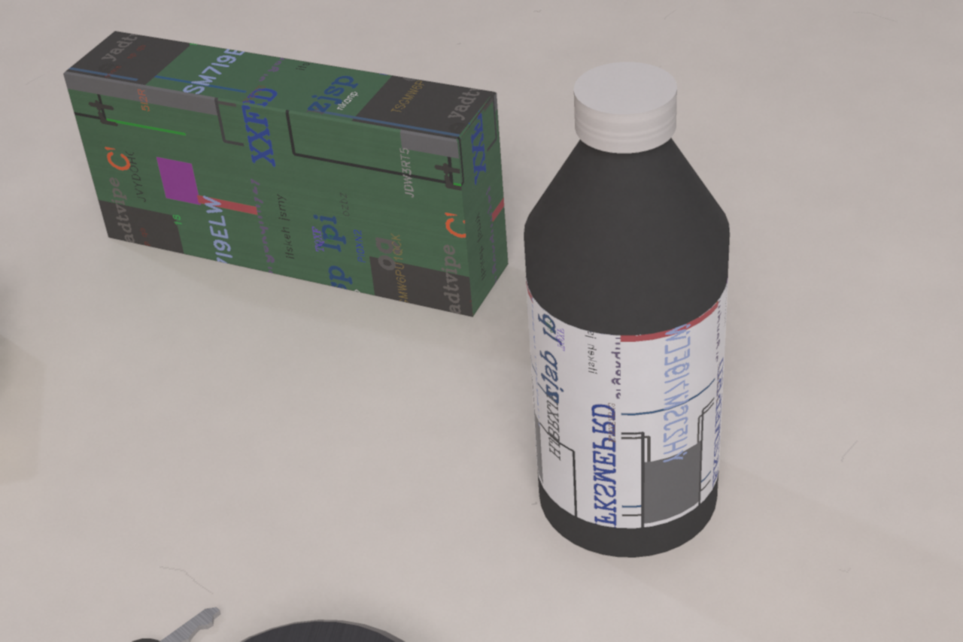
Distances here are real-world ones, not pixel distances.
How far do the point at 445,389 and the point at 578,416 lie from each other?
11.8 cm

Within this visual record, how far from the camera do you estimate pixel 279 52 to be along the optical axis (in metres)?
0.812

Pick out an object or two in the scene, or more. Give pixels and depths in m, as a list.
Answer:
- bottle [627, 324]: 0.448 m

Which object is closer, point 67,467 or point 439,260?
point 67,467

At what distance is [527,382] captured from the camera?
23.14 inches

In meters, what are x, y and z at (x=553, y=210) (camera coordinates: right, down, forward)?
(0.022, -0.033, 0.451)

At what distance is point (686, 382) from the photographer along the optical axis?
0.468m

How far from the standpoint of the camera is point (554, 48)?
796 millimetres

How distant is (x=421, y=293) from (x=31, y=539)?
18.6 centimetres

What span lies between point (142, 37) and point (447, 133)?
0.164 meters

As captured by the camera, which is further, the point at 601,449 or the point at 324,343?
the point at 324,343

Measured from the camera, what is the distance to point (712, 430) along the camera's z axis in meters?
0.495

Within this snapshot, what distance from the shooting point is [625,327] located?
449 millimetres

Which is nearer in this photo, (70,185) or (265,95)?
(265,95)

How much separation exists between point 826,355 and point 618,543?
0.135 metres

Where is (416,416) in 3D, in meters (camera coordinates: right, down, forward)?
(-0.025, 0.037, 0.577)

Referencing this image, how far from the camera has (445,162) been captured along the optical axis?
22.65 inches

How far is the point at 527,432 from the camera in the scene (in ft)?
1.855
